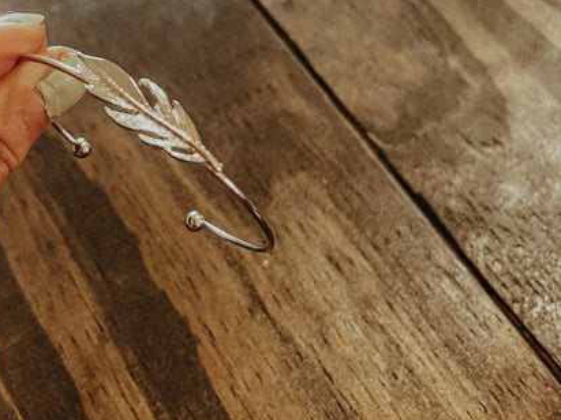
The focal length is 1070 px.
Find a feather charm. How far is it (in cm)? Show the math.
Location: (141, 109)
Opposite edges: (68, 53), (220, 168)
Span in the image = sqrt((220 - 68)^2 + (168 - 53)^2) = 191 px
Physical span ≈ 3.7 cm
Distance from the camera = focal length * physical span / span in the image = 1070 * 3.7 / 191 = 20.7 cm
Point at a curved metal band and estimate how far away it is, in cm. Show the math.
Location: (205, 158)
Opposite edges: (22, 57), (273, 246)
Span in the image = sqrt((273 - 22)^2 + (246 - 57)^2) = 314 px
Physical span ≈ 6.1 cm
Distance from the camera = focal length * physical span / span in the image = 1070 * 6.1 / 314 = 20.8 cm
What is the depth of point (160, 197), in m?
0.219
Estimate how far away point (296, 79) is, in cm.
23.1
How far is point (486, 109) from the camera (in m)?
0.220
